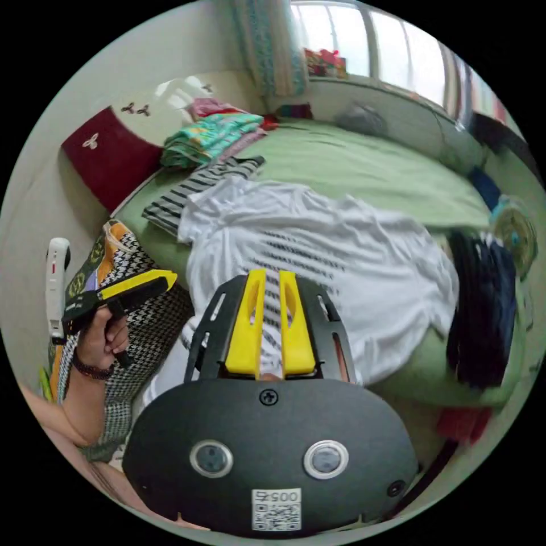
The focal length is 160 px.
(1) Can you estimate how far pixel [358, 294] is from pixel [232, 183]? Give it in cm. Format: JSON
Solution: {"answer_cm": 45.8}
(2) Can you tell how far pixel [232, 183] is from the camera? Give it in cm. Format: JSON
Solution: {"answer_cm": 43.9}
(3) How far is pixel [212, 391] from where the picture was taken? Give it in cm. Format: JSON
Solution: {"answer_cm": 4.5}
